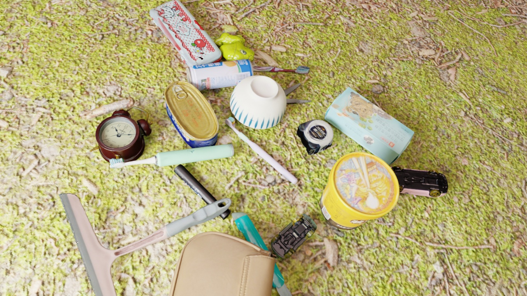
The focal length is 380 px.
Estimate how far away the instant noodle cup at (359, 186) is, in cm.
67.5
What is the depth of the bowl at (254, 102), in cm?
76.4
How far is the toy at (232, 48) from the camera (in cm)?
85.7
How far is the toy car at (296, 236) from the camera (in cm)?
66.0
